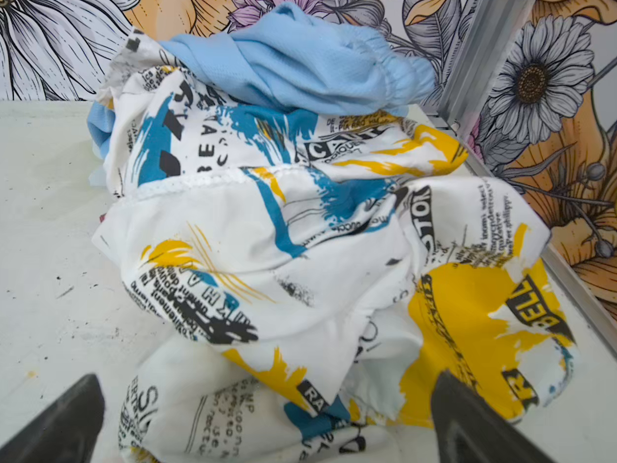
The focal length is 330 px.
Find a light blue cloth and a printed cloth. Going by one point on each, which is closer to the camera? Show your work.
Light blue cloth: at (297, 61), depth ≈ 16.9 cm
Printed cloth: at (339, 270), depth ≈ 13.4 cm
Comparison: 13.4 < 16.9
Closer to the camera: printed cloth
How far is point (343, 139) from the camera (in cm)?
18.1
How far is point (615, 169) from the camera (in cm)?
28.2
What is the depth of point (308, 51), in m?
0.160
